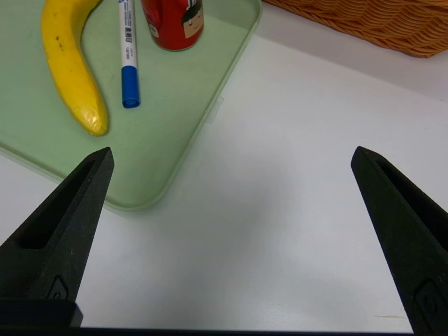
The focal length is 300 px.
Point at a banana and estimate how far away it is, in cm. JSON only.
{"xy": [60, 31], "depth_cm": 27.7}
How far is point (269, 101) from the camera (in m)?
0.29
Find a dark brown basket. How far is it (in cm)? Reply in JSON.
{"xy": [419, 27], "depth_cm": 26.1}
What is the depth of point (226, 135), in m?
0.28
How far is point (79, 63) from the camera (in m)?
0.27
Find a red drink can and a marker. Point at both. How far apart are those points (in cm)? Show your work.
Red drink can: pixel (175, 15), depth ≈ 26.7 cm
Marker: pixel (131, 98), depth ≈ 27.9 cm
Gap in the image plane ≈ 8.2 cm
Depth gap = 27.9 − 26.7 = 1.2 cm
Straight-line distance = √(gap in the image plane² + depth gap²) = √(8.2² + 1.2²) = 8.3 cm
